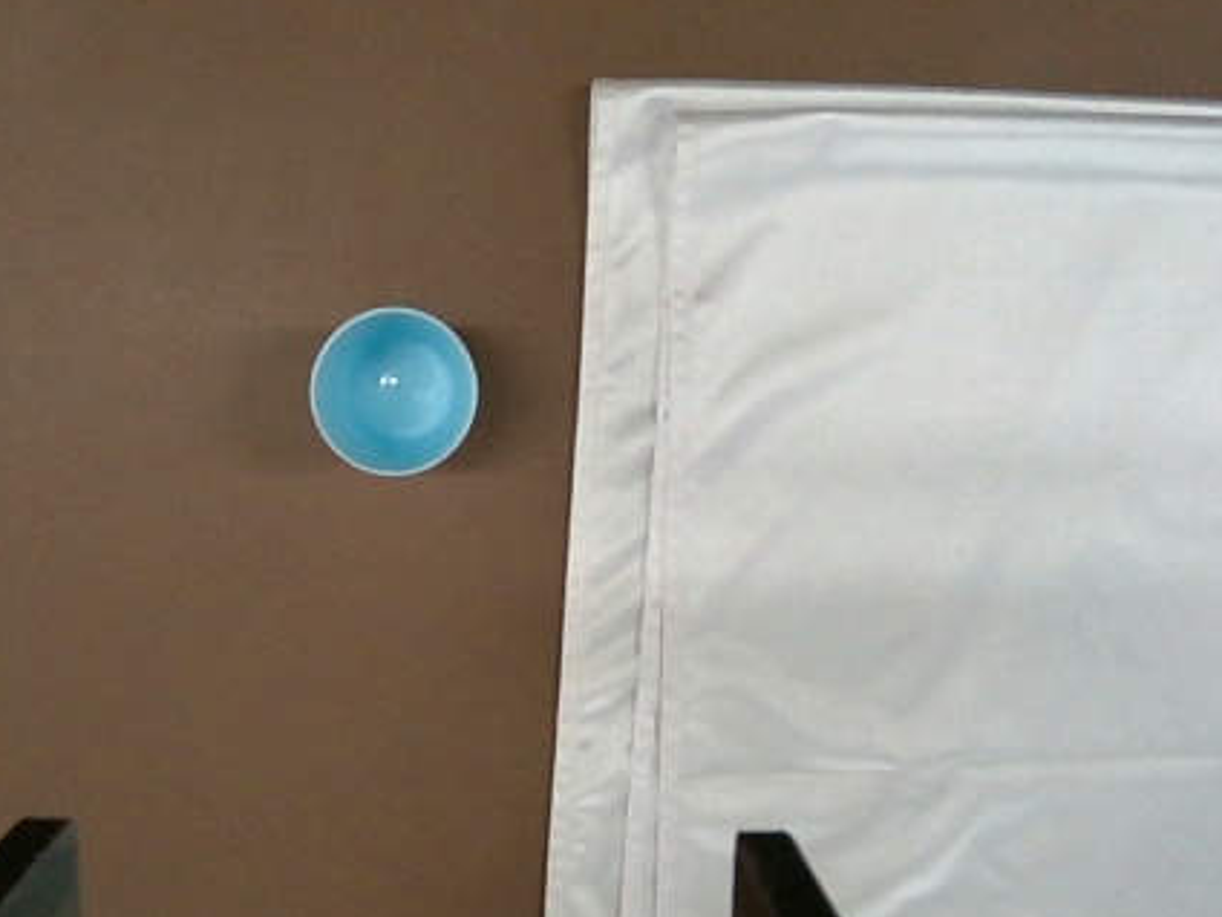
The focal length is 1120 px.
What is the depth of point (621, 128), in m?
0.582
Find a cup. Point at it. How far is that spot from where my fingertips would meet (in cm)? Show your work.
Where the fingertips would meet: pixel (408, 882), depth ≈ 16.4 cm
Cup: pixel (393, 393), depth ≈ 59.1 cm
Forward = object depth − fingertip depth = 59.1 − 16.4 = 42.7 cm
Right of the fingertips ≈ -3.5 cm
Down from the fingertips ≈ -9.7 cm
Straight-line distance = √(forward² + right² + down²) = √(42.7² + (-3.5)² + (-9.7)²) = 43.9 cm
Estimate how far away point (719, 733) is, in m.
0.606
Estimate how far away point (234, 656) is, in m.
0.601
